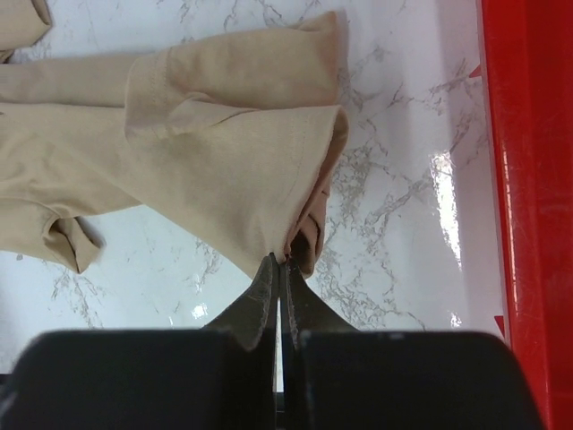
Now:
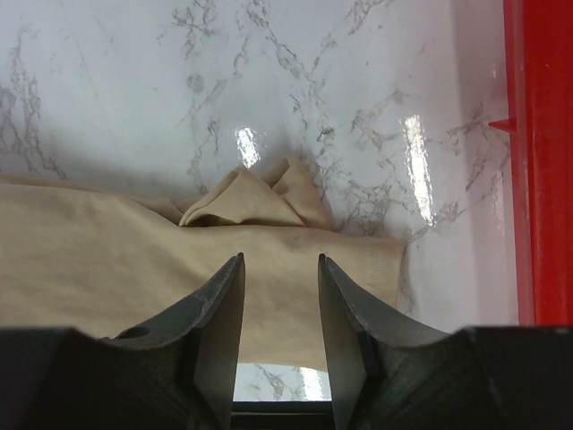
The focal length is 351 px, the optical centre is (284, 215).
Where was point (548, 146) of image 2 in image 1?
[507, 56]
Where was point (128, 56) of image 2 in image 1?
[131, 21]
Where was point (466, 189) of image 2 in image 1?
[449, 152]
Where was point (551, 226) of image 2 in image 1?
[515, 149]
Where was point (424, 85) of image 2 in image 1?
[405, 41]
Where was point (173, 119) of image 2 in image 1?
hidden
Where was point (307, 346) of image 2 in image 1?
hidden
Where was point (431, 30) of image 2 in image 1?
out of view
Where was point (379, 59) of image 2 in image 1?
[360, 16]
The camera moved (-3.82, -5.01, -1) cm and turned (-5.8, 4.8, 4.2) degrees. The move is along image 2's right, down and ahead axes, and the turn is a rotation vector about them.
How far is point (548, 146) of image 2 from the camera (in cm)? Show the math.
In image 1: (507, 56)
Lens distortion: small
Corrected for the turn = (507, 56) rotated by (5.8, -4.8, -4.2) degrees = (465, 5)
Parallax in y = 5 - 146 = -141 px
Pixels from centre = 5 - 215 = -210 px
Depth = (focal length * move down - pixels from centre * move ahead) / parallax = (351 * (-5.01) - (-210) * (-1)) / (-141) = (-1758.51 - 210) / (-141) = -1968.51 / (-141) = 14.0 cm
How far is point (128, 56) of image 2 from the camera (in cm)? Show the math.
In image 1: (131, 21)
Lens distortion: small
Corrected for the turn = (131, 21) rotated by (5.8, -4.8, -4.2) degrees = (66, -24)
Parallax in y = -24 - 56 = -80 px
Pixels from centre = -24 - 215 = -239 px
Depth = (focal length * move down - pixels from centre * move ahead) / parallax = (351 * (-5.01) - (-239) * (-1)) / (-80) = (-1758.51 - 239) / (-80) = -1997.51 / (-80) = 25.0 cm
